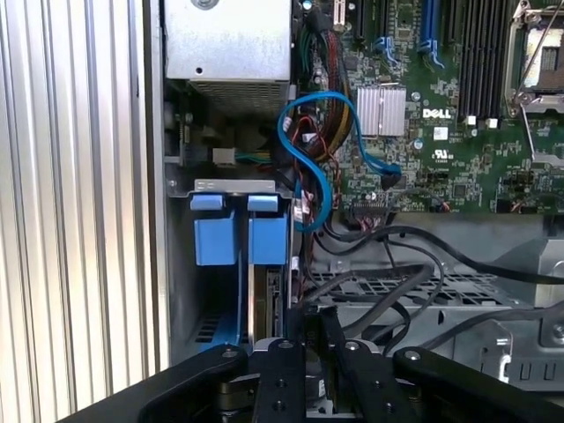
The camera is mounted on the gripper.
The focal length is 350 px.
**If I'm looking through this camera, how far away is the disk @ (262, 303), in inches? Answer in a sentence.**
Measured from the camera, the disk @ (262, 303) is 8 in away.

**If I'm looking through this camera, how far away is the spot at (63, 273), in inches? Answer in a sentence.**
Measured from the camera, the spot at (63, 273) is 13 in away.

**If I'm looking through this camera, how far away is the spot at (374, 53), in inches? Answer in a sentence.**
Measured from the camera, the spot at (374, 53) is 12 in away.

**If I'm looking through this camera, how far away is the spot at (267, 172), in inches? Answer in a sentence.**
Measured from the camera, the spot at (267, 172) is 11 in away.

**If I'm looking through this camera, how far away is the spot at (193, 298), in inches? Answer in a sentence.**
Measured from the camera, the spot at (193, 298) is 10 in away.

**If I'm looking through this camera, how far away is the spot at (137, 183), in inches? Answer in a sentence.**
Measured from the camera, the spot at (137, 183) is 13 in away.

